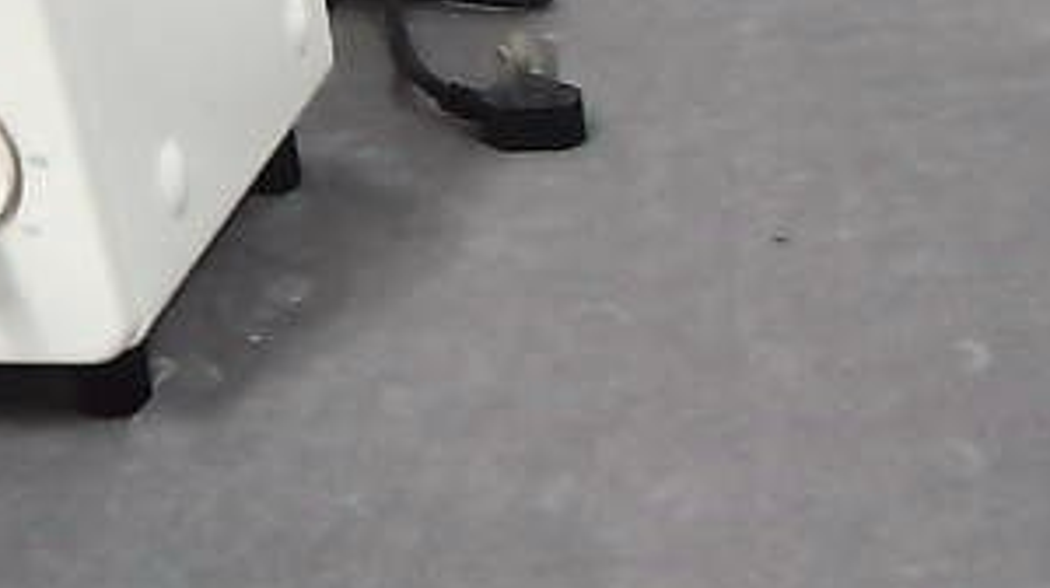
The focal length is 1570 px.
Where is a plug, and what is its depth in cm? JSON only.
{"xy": [533, 110], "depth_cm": 55.0}
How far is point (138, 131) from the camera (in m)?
0.373
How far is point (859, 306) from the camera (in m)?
0.453
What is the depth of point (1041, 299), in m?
0.456
